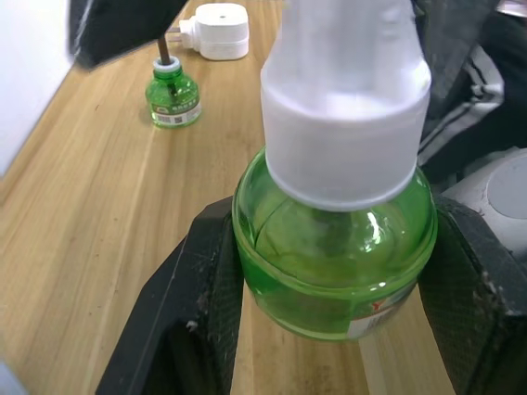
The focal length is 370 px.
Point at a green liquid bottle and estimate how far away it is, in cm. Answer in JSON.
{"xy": [328, 273], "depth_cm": 6.4}
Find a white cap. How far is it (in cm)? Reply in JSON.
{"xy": [347, 77], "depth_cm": 5.1}
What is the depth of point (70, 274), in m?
0.198
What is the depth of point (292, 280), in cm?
6.5
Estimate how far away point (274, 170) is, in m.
0.062
